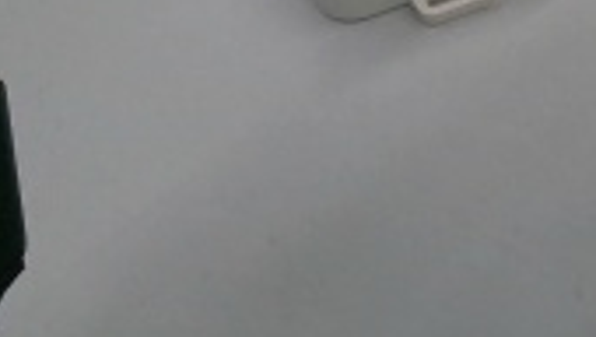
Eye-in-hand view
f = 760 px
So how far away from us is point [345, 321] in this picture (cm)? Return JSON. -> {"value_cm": 17.0}
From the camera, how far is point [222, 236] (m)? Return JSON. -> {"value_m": 0.186}
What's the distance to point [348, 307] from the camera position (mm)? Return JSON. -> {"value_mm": 172}
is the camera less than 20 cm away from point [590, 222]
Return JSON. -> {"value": true}
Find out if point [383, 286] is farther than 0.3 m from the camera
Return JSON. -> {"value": false}
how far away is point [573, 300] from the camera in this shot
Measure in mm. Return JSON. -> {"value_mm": 161}
